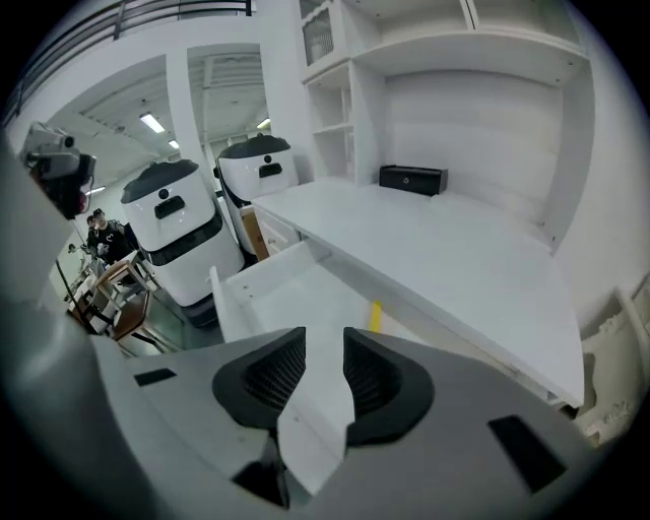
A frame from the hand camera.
Work out how far pixel x=392, y=185 is from the camera's viewpoint. I need it in mm. No need to be exact. Digits only.
531
pixel x=322, y=272 vs the screwdriver near x=376, y=317, which is further away
pixel x=322, y=272
What's the length of the vector from the drawer near x=267, y=298 to the screwdriver near x=376, y=317? I need it in mm. No need to be exact. Digits only.
240
how much farther is pixel x=218, y=283 compared to pixel x=464, y=261
I need it in mm. No need to be exact. Digits only.
39
